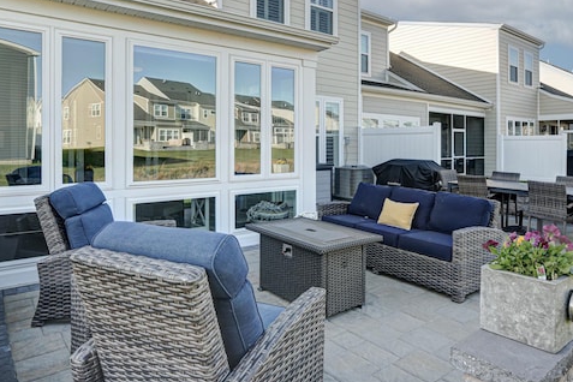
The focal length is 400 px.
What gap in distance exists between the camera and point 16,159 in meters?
4.35

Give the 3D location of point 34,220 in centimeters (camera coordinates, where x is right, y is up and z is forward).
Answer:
(-272, -31, 448)

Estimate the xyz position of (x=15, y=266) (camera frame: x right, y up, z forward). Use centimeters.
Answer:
(-289, -79, 446)

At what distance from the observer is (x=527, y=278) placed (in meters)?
1.71

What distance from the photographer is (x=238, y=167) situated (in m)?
5.91

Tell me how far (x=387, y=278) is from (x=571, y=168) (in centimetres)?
1384

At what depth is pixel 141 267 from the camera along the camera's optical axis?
1.58 m

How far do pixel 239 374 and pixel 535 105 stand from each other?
18538mm

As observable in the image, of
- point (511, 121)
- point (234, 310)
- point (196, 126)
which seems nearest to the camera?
point (234, 310)

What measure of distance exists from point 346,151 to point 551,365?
8.58 meters

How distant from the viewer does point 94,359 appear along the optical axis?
1.94 m

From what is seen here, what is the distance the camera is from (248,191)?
603 centimetres

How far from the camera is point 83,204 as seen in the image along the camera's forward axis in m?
3.46

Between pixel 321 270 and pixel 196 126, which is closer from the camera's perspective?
pixel 321 270

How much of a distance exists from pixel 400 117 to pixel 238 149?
736 centimetres

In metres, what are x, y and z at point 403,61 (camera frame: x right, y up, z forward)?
(4.84, 5.36, 16.03)

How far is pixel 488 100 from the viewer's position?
1456cm

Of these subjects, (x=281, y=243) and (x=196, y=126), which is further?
(x=196, y=126)

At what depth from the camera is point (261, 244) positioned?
4471 mm

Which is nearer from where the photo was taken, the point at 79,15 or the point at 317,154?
the point at 79,15

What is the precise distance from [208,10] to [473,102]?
11612 mm

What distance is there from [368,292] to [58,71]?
4.19 m

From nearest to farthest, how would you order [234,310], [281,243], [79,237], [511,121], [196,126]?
1. [234,310]
2. [79,237]
3. [281,243]
4. [196,126]
5. [511,121]
